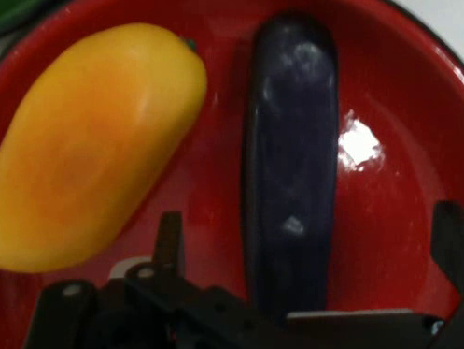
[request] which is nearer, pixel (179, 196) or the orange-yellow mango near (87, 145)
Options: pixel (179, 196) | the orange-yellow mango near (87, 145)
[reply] the orange-yellow mango near (87, 145)
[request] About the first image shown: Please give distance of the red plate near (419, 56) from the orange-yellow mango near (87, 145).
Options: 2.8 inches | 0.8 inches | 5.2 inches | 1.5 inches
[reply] 5.2 inches
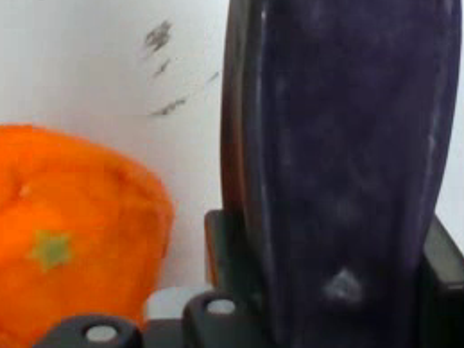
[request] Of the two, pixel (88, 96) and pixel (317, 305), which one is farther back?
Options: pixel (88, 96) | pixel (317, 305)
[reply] pixel (88, 96)
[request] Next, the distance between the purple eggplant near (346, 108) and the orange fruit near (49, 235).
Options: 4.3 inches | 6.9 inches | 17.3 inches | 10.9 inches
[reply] 4.3 inches
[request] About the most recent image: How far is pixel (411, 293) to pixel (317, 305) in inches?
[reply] 0.6 inches
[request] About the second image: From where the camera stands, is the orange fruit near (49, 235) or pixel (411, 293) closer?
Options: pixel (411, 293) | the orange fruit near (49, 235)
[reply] pixel (411, 293)
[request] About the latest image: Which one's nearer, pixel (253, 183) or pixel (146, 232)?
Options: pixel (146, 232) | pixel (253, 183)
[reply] pixel (253, 183)
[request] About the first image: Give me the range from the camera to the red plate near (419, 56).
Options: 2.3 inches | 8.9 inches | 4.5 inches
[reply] 8.9 inches
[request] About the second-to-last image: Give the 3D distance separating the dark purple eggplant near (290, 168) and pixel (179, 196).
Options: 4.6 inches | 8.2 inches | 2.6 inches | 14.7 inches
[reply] 2.6 inches
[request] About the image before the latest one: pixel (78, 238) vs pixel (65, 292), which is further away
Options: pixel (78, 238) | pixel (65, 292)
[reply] pixel (78, 238)
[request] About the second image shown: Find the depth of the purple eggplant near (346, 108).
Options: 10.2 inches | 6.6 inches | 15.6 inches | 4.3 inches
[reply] 6.6 inches
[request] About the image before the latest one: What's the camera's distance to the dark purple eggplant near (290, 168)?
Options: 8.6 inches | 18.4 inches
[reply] 8.6 inches
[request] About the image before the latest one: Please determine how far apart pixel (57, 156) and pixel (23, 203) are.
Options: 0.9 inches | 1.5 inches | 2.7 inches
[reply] 0.9 inches
